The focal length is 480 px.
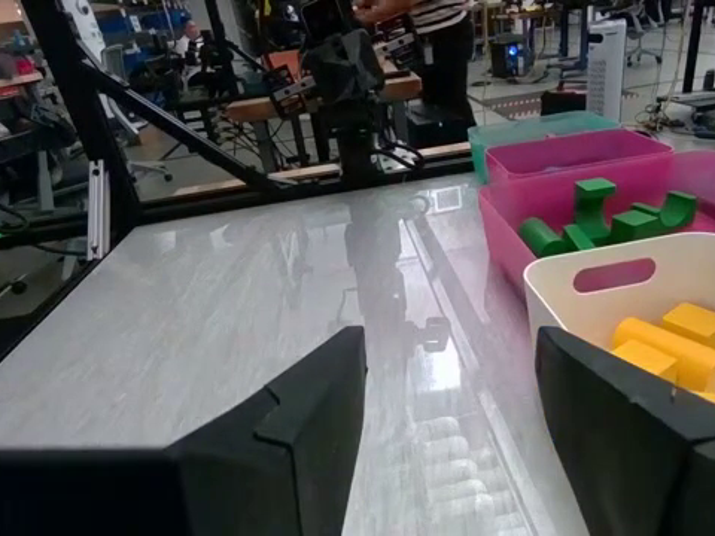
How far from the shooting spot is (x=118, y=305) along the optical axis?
1.797 feet

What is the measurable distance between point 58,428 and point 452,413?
0.938 feet

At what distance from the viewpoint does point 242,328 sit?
45.6cm

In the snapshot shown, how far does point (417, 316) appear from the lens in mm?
413

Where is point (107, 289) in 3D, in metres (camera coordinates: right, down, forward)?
(-0.292, 0.026, 0.594)

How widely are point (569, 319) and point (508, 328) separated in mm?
62

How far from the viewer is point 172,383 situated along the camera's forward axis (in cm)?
39.7

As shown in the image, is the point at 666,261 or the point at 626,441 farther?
the point at 666,261

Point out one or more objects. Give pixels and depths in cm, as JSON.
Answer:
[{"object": "larger pink tray", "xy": [699, 164], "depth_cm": 47.3}, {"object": "white tray", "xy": [624, 283], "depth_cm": 32.7}]

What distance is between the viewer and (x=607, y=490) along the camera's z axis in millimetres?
72

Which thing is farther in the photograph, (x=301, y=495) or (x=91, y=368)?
(x=91, y=368)

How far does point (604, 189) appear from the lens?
0.443 m

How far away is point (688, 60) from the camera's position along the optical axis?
3575 millimetres

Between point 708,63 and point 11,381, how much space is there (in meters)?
4.802

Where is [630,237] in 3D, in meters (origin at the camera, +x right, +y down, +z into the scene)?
(0.259, -0.029, 0.435)

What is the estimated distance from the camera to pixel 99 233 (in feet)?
2.331

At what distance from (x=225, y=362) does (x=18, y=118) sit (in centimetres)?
271.0

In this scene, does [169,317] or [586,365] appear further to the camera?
[169,317]
